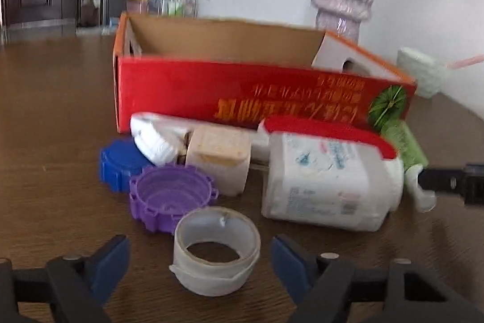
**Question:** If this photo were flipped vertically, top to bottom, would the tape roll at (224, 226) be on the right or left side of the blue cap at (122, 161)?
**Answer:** right

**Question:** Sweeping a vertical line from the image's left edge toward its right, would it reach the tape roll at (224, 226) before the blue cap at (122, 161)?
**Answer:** no

